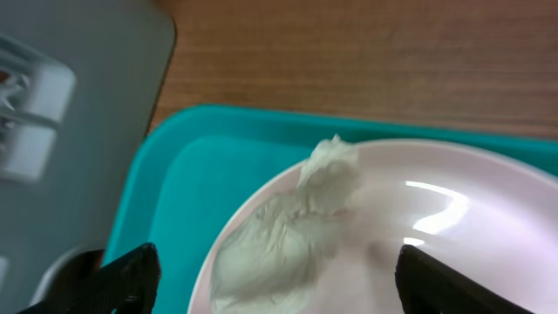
Question: What direction, left or right, puts the gripper in line with the white plate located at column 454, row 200?
Answer: right

Question: Suppose you drive the end effector forward by 1.2 centimetres. Would you still come up short of the white plate?
Answer: yes

